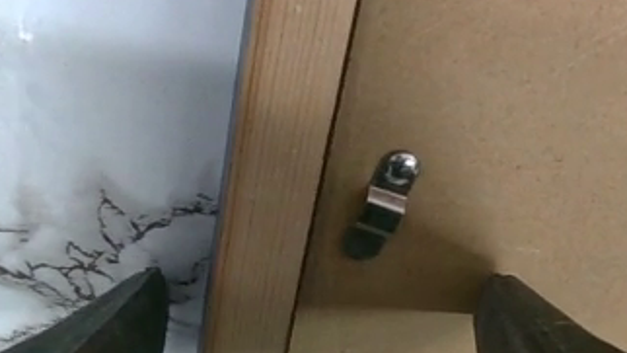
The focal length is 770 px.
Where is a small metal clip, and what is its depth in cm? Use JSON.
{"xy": [398, 170], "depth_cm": 13.9}
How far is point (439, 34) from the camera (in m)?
0.128
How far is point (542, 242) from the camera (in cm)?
15.1
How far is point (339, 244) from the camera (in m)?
0.145
